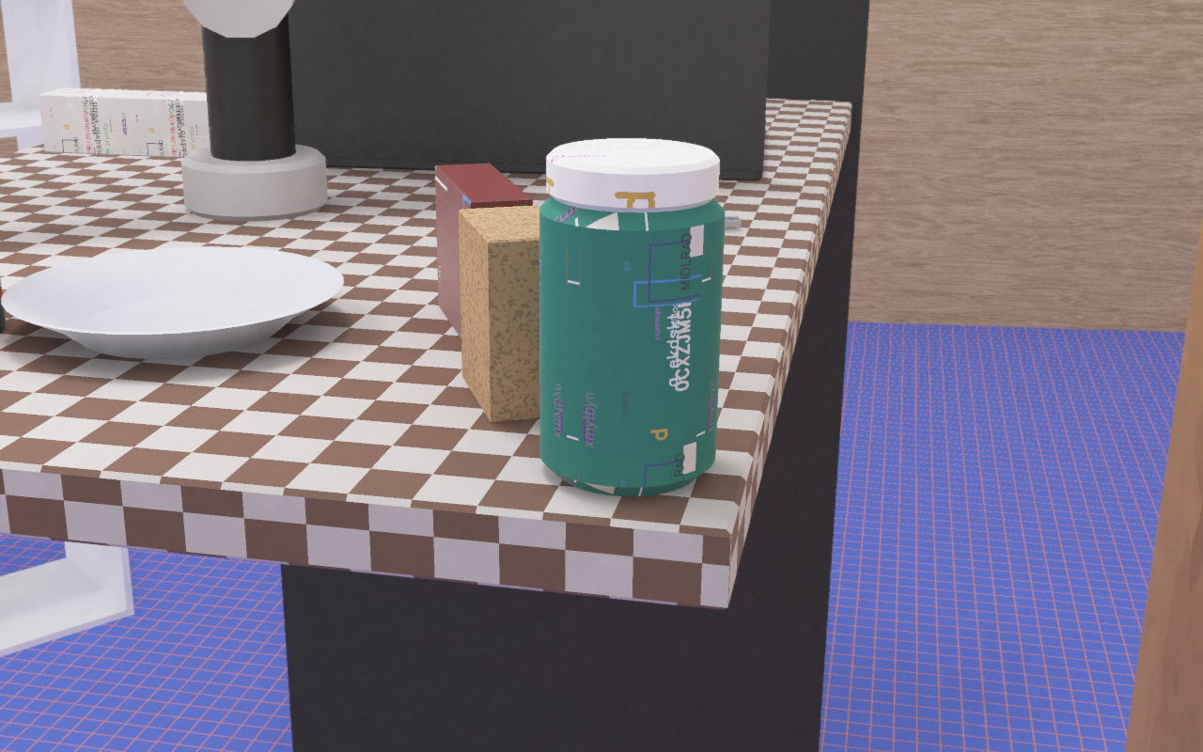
(1) Distance of the box at 124,122 relative to the plate at 173,299? In millimetres, please. Roughly is fine.
Solution: 436mm
(2) What's the distance from my viewpoint to the plate at 173,299? In millimetres, please. Roughly is fine.
Solution: 730mm
(3) what's the gap in depth from the jar at 630,314 to point 881,641
In millimetres, please. Roughly is fine.
Solution: 1823mm
